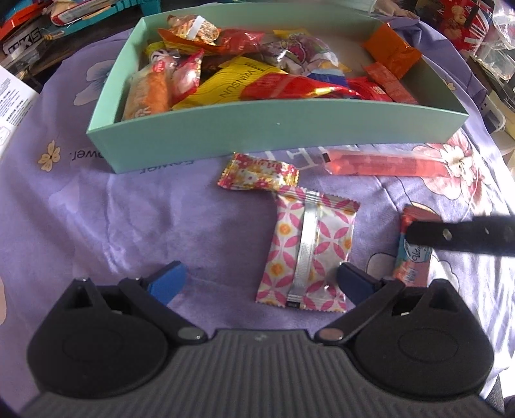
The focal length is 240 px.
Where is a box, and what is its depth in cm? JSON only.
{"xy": [261, 125], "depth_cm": 17.3}
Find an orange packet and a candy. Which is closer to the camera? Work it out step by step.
Orange packet: pixel (385, 45), depth ≈ 25.6 cm
Candy: pixel (244, 173), depth ≈ 18.2 cm
Compare the depths: 18.2 < 25.6
Answer: candy
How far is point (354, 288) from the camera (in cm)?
11.4
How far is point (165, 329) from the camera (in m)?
0.061
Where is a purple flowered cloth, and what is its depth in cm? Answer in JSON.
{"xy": [72, 218], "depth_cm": 15.6}
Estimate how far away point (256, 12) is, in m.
0.263
